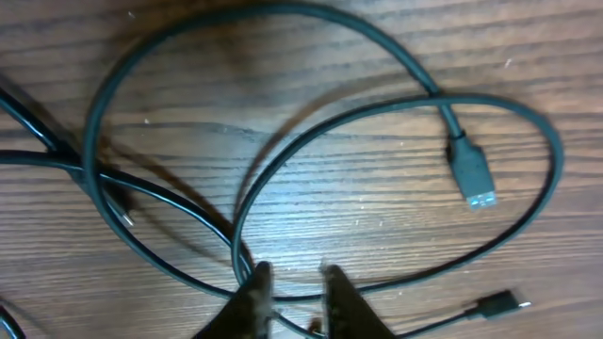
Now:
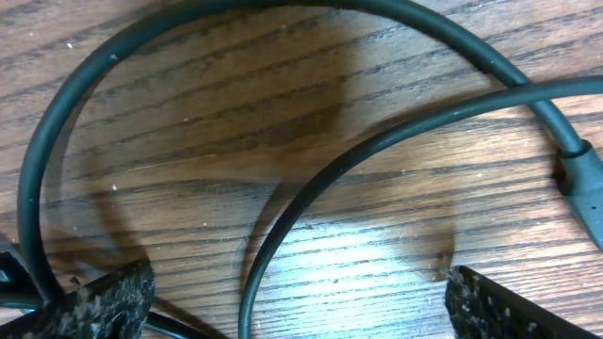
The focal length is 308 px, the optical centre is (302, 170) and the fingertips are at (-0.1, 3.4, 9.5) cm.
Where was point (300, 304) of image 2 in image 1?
[270, 218]
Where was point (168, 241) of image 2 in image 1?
[183, 164]
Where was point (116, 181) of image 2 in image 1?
[149, 117]
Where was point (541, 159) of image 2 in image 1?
[441, 137]
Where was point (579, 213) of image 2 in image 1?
[455, 174]
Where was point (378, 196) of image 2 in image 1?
[334, 149]
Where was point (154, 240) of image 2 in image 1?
[172, 162]
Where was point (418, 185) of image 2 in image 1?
[362, 145]
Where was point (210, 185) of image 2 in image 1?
[220, 128]
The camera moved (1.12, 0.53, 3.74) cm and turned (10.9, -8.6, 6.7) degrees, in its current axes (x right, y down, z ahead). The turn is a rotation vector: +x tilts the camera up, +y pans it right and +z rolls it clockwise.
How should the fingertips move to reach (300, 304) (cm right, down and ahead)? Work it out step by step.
In image 1: (270, 218)
Lens distortion: small
Corrected for the turn = (270, 218) rotated by (-10.9, 8.6, -6.7) degrees = (326, 281)
Parallax in x = 326 - 300 = 26 px
Pixels from centre = 326 - 302 = 24 px
Depth = (focal length · move right - pixels from centre · move ahead) / parallax = (308 · 1.12 - 24 · 3.74) / 26 = (344.96 - 89.76) / 26 = 255.2 / 26 = 9.8 cm
Right of the camera = (x - centre x) · depth / focal length = (300 - 302) · 9.8 / 308 = -0.1 cm
Down from the camera = (y - centre y) · depth / focal length = (304 - 170) · 9.8 / 308 = 4.3 cm
Offset = (right, down, depth) - fingertips = (-0.1, 4.3, 9.8) - (-0.1, 3.4, 9.5) = (0.0, 0.9, 0.3) cm
Between the fingers? yes
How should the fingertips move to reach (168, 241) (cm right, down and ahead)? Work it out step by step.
In image 1: (183, 164)
Lens distortion: small
Corrected for the turn = (183, 164) rotated by (-10.9, 8.6, -6.7) degrees = (235, 233)
Parallax in x = 235 - 168 = 67 px
Pixels from centre = 235 - 302 = -67 px
Depth = (focal length · move right - pixels from centre · move ahead) / parallax = (308 · 1.12 - (-67) · 3.74) / 67 = (344.96 - (-250.58)) / 67 = 595.54 / 67 = 8.9 cm
Right of the camera = (x - centre x) · depth / focal length = (168 - 302) · 8.9 / 308 = -3.9 cm
Down from the camera = (y - centre y) · depth / focal length = (241 - 170) · 8.9 / 308 = 2.1 cm
Offset = (right, down, depth) - fingertips = (-3.9, 2.1, 8.9) - (-0.1, 3.4, 9.5) = (-3.8, -1.3, -0.6) cm
Between the fingers? maybe
